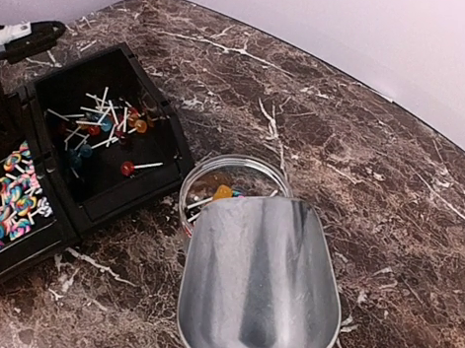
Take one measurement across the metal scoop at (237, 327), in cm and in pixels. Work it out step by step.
Actual size ≈ 5.6 cm
Edge pixels: (179, 327), (339, 327)
Apparent size = 339 − 179 = 160 px
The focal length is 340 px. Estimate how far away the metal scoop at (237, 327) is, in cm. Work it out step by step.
Depth = focal length × actual size / apparent size = 340 × 5.6 / 160 = 11.9 cm
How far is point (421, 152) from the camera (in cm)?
44.2
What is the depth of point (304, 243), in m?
0.16
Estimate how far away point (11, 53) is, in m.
0.23
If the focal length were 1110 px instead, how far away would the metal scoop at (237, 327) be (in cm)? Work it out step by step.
Depth = focal length × actual size / apparent size = 1110 × 5.6 / 160 = 38.9 cm
